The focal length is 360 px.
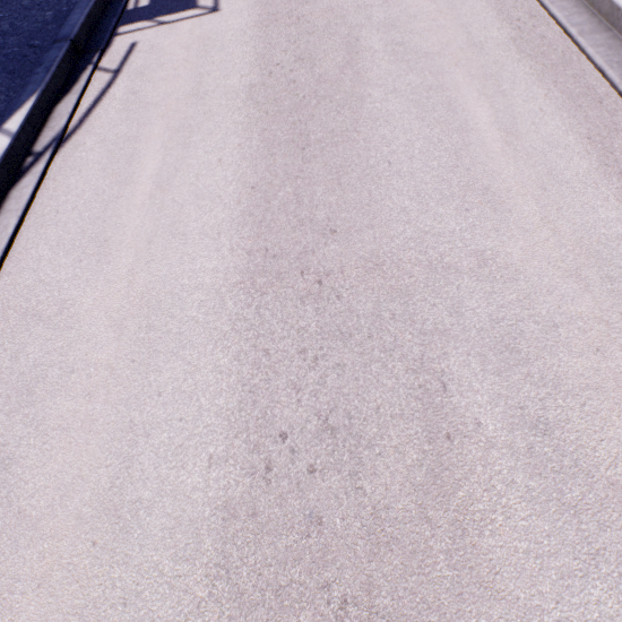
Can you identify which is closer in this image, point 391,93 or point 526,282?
point 526,282

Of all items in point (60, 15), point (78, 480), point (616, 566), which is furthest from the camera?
point (60, 15)

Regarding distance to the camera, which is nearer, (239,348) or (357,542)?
(357,542)

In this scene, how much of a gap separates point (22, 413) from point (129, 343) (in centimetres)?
97

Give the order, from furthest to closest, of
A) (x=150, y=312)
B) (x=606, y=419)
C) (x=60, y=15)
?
(x=60, y=15) > (x=150, y=312) > (x=606, y=419)

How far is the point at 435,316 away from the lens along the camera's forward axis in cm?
283

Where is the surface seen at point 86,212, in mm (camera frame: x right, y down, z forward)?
(-2528, -1111, 3958)

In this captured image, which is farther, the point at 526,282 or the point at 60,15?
the point at 60,15

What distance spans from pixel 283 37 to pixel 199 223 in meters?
3.71

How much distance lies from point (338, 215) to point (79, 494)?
10.0ft

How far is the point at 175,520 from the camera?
232 centimetres

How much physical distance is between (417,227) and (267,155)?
75.9 inches

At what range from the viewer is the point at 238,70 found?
5.08 metres

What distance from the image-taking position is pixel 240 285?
3.20 metres

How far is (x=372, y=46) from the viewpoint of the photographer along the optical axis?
4.93 meters

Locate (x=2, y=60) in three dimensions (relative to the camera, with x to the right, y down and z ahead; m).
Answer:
(-5.62, -4.56, 6.34)

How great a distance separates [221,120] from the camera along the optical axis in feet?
14.8

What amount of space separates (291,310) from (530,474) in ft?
6.38

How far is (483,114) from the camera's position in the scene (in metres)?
3.94

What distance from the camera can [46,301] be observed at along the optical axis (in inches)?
133

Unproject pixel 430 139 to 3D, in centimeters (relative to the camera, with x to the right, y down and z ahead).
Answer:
(125, -180, 385)

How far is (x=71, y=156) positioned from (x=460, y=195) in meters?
4.71

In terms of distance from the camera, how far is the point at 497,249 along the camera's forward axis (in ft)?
10.1
